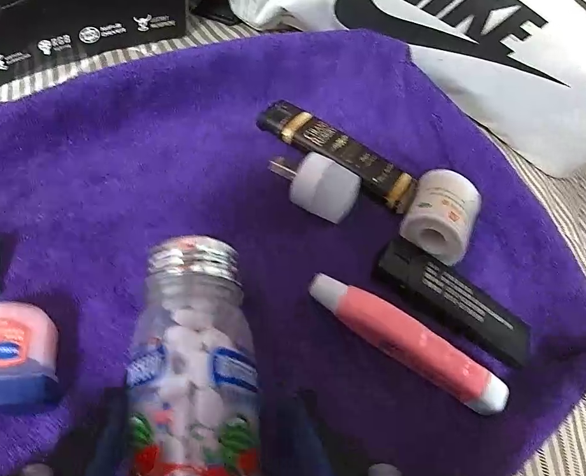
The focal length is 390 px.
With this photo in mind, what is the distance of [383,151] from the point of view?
194 mm

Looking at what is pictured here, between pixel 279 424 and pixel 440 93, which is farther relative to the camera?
pixel 440 93

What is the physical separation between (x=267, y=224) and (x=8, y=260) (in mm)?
107

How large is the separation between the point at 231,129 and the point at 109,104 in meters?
0.059

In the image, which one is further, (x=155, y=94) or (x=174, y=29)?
(x=174, y=29)

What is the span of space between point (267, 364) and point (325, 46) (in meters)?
0.165

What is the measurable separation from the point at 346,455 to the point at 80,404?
8.7cm

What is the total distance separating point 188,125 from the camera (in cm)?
17.7

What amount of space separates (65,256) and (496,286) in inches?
7.45

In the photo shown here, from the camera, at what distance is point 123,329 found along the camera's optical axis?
123 mm

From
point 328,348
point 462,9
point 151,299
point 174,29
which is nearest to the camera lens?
point 151,299

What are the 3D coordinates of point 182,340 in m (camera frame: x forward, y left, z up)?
(0.095, 0.028, -0.026)

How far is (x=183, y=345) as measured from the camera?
0.308 feet

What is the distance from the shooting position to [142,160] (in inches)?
6.45

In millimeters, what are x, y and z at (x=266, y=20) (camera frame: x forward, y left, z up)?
(234, 10, 147)

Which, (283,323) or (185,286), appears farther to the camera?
(283,323)

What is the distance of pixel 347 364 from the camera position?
0.134 m

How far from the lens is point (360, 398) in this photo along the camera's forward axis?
12.9cm

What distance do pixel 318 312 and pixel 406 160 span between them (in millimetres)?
99

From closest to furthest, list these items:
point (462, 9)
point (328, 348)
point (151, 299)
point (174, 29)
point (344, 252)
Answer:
point (151, 299)
point (328, 348)
point (344, 252)
point (462, 9)
point (174, 29)

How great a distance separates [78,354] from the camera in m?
0.114

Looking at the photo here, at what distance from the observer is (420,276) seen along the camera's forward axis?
0.486 feet

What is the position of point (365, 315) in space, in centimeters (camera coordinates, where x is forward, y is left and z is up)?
(13.1, -2.5, -2.6)
